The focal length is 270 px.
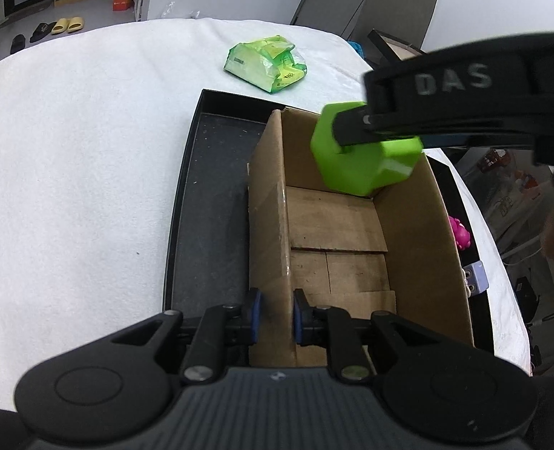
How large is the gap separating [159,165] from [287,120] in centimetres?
13.5

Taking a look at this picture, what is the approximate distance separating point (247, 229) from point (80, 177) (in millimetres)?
177

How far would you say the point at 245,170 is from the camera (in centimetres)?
27.0

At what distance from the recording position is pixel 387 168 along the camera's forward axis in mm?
126

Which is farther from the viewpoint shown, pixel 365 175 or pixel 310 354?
pixel 310 354

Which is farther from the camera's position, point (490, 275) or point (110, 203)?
point (490, 275)

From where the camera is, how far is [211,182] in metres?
0.251

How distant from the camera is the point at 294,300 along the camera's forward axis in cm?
12.4

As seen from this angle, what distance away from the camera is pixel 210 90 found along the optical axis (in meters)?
0.265

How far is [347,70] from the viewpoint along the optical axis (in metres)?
0.500

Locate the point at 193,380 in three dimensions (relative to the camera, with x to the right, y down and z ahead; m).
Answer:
(-0.020, 0.038, 0.055)

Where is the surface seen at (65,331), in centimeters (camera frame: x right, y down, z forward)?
(-16.5, 8.2, 14.6)

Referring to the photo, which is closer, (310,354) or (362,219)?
(310,354)

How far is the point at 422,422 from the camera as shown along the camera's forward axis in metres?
0.037

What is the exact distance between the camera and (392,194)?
253mm

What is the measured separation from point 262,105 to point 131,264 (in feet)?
0.729

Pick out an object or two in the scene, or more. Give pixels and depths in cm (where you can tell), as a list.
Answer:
- cardboard box [269, 222]: 16.2 cm
- black tray [180, 222]

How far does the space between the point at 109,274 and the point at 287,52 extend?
1.440ft
